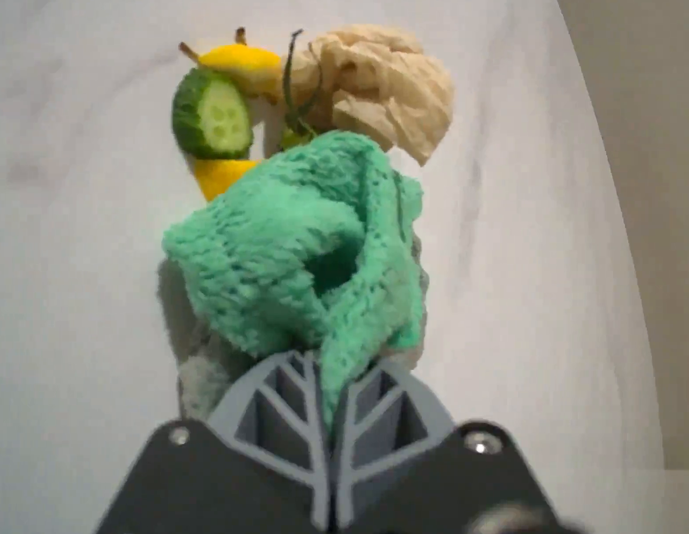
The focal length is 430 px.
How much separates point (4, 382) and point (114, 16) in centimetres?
9.5

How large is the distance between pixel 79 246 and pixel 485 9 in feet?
1.188

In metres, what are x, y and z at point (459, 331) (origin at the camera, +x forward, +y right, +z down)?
(0.217, 0.058, 0.033)

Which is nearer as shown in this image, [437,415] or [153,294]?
[437,415]

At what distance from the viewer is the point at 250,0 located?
14.0 centimetres

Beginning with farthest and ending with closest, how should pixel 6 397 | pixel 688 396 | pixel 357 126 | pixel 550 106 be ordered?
pixel 688 396
pixel 550 106
pixel 357 126
pixel 6 397

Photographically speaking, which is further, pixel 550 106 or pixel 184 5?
pixel 550 106

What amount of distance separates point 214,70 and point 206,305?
0.227 ft

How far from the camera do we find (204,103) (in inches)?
4.48

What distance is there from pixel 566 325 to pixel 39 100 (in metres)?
0.384

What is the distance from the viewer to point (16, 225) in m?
0.084

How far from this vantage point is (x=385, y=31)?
0.433 feet

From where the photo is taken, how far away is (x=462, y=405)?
0.210 meters

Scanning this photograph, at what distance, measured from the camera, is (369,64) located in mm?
122

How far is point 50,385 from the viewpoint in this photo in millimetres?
86

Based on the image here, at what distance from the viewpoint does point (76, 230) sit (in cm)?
9.3

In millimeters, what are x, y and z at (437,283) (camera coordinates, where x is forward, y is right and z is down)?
(207, 45, 8)

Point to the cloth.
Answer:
(301, 249)
